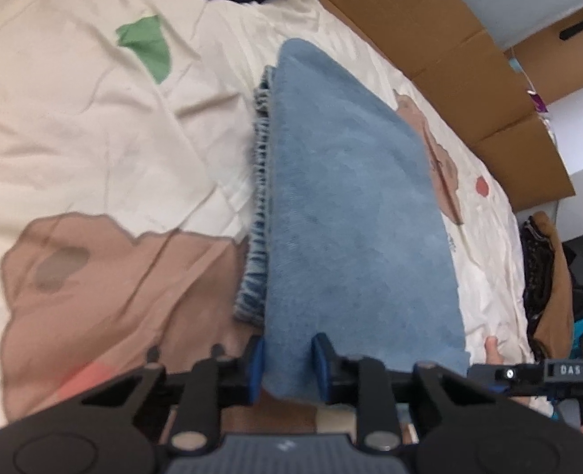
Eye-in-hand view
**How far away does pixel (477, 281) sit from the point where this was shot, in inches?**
Maybe 17.5 in.

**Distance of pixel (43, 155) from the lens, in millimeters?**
Looks like 150 mm.

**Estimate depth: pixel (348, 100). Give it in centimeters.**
I'd say 27.7 cm.

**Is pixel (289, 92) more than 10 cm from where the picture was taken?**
Yes

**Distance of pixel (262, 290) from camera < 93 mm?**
No

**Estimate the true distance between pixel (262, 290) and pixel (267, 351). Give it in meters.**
Straight line: 0.055 m.

